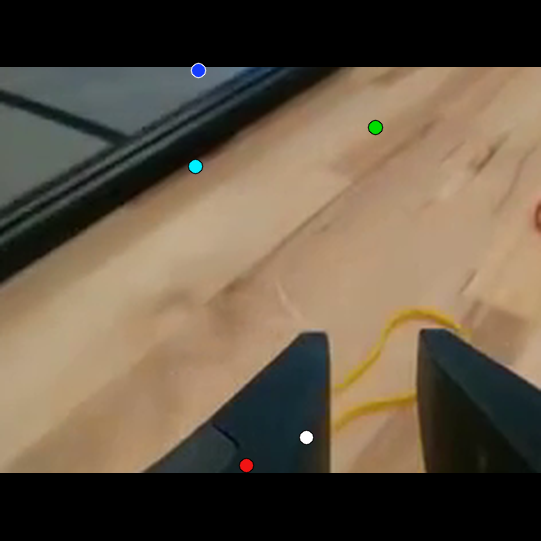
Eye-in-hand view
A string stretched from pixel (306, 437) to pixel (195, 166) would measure 37.6 centimeters.
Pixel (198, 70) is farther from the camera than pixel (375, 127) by 225.3 centimeters.
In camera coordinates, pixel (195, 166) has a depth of 43.8 centimeters.
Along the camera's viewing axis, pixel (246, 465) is 6.8 centimeters out.
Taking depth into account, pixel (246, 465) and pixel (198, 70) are 275.8 centimeters apart.
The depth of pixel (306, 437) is 7.3 centimeters.
